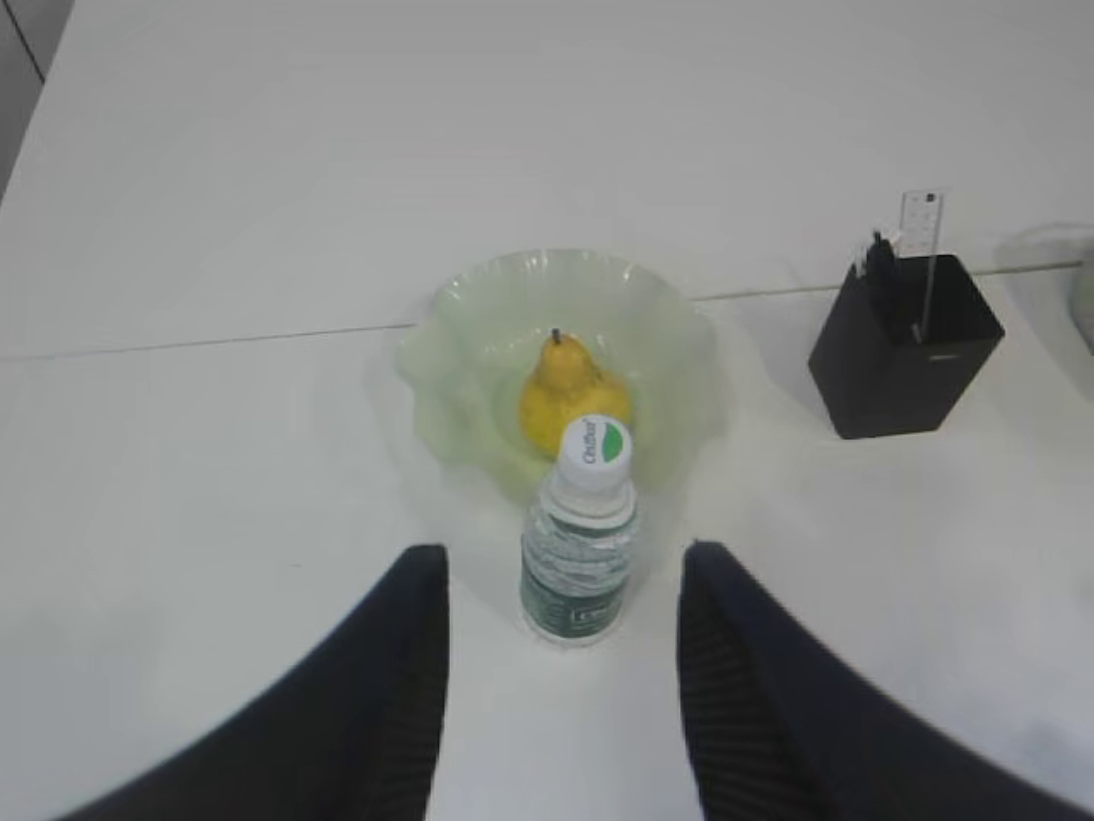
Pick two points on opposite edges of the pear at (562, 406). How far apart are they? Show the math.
Actual span ≈ 6.5 cm
Endpoints: (532, 440), (599, 367)
Apparent span = √((599 − 532)² + (440 − 367)²) = 99 px
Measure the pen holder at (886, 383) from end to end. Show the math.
Actual span ≈ 13.0 cm
Endpoints: (809, 365), (1002, 328)
Apparent span = √((1002 − 809)² + (365 − 328)²) = 197 px
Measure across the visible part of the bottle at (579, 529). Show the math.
Actual span ≈ 5.5 cm
Endpoints: (526, 517), (636, 542)
Apparent span = √((636 − 526)² + (542 − 517)²) = 113 px
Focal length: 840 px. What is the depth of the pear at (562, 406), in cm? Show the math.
Depth = focal length × actual span / apparent span = 840 × 6.5 / 99 = 55.2 cm
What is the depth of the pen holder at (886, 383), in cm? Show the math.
Depth = focal length × actual span / apparent span = 840 × 13.0 / 197 = 55.4 cm
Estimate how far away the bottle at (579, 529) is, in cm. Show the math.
Depth = focal length × actual span / apparent span = 840 × 5.5 / 113 = 40.9 cm
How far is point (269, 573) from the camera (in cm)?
51.1
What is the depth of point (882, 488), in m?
0.565
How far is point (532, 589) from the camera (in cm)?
44.4
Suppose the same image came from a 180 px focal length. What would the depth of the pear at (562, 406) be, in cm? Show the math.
Depth = focal length × actual span / apparent span = 180 × 6.5 / 99 = 11.8 cm
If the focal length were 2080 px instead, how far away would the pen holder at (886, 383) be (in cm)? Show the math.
Depth = focal length × actual span / apparent span = 2080 × 13.0 / 197 = 137.3 cm
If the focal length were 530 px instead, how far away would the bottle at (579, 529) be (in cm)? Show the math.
Depth = focal length × actual span / apparent span = 530 × 5.5 / 113 = 25.8 cm
